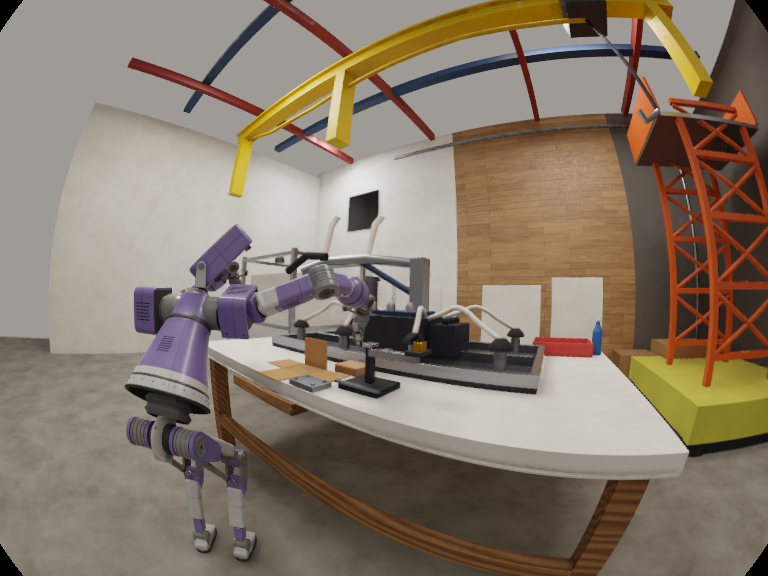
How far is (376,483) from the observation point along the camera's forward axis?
54.88 inches

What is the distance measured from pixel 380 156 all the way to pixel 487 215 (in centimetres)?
300.8

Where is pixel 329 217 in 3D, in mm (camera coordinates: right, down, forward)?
(-1395, -1804, 6876)

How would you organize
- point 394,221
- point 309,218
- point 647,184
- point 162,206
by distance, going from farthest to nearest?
point 309,218 → point 394,221 → point 162,206 → point 647,184

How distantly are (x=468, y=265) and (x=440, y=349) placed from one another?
371.0cm

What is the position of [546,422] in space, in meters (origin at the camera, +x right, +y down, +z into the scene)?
(0.461, 0.382, 0.632)

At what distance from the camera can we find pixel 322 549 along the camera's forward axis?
81.7 cm

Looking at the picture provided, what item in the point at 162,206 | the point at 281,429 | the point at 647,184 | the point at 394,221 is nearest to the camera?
the point at 281,429

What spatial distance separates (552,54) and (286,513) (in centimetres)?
534.7

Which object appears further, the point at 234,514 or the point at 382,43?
the point at 382,43

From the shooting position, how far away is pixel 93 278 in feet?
9.127

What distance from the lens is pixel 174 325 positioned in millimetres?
694

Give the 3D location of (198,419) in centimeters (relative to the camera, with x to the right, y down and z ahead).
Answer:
(-162.8, 115.4, 187.2)

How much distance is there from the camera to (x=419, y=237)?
17.724ft

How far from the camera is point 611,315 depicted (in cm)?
335.0

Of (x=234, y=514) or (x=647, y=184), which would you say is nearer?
(x=234, y=514)

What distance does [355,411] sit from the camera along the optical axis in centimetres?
79.7

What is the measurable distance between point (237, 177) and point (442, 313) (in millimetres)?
4651

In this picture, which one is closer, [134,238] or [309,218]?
[134,238]

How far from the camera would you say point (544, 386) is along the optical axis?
956mm

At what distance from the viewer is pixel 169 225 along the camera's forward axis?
3.989m

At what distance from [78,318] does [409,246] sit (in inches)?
251.40

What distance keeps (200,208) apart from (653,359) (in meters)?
7.766
